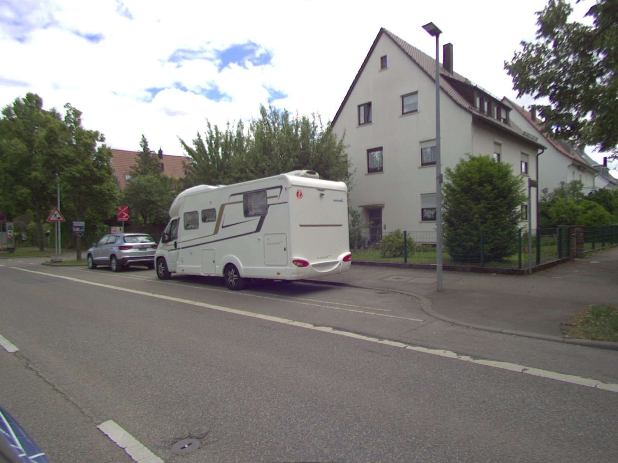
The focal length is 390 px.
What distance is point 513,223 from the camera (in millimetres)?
12015

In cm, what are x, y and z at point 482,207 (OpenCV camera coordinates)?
(527, -71, 1164)

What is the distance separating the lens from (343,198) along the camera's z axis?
1026 centimetres

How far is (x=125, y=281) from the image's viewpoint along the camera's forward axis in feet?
42.7

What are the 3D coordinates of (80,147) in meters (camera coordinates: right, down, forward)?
(-11.97, -4.26, 20.22)

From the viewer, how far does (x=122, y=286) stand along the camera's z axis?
38.7 ft

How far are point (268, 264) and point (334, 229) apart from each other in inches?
77.3

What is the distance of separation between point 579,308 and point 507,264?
5004 millimetres

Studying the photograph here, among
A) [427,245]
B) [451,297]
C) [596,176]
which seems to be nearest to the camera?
[451,297]

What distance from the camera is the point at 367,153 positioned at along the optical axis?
22.5m

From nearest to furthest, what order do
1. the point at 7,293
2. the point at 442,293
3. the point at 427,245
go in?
the point at 442,293
the point at 7,293
the point at 427,245

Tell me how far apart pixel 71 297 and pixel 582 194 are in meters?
33.2

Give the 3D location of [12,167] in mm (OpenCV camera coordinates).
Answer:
(-22675, -4734, 29533)

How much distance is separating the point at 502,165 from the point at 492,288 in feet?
15.2

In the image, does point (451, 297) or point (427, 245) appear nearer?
point (451, 297)

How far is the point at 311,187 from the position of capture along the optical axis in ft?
30.5

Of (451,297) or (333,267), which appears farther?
(333,267)

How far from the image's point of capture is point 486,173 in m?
11.7

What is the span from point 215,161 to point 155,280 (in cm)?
864

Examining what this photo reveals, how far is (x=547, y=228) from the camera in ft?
39.2

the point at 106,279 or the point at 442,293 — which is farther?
the point at 106,279

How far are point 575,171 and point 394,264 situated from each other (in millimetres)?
29326

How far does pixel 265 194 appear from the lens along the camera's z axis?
9.45 meters
